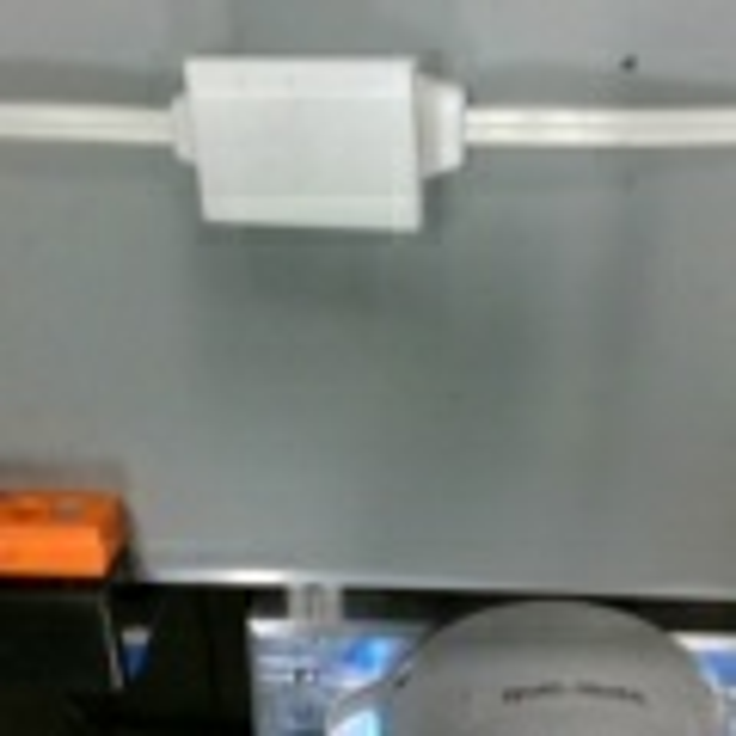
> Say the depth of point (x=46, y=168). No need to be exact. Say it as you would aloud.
eight inches
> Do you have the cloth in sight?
no
